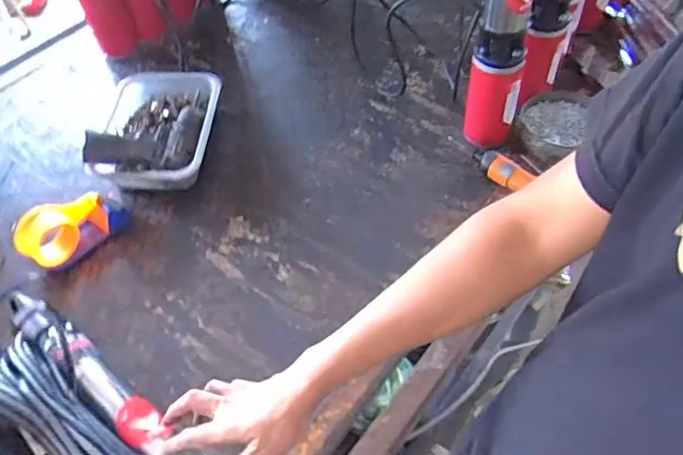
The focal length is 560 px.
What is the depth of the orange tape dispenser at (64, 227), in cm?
85.6
